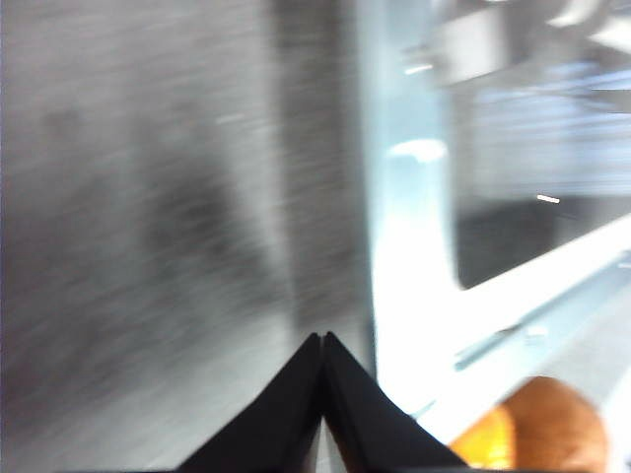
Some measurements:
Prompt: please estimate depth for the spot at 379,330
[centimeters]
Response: 12.1 centimeters

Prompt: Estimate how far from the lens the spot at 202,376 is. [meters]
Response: 0.123 meters

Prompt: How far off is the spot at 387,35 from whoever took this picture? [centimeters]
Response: 13.3 centimeters

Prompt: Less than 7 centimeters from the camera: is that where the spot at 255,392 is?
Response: No

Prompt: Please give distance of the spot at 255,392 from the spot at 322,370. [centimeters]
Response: 4.1 centimeters

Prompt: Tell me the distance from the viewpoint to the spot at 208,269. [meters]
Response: 0.123 meters

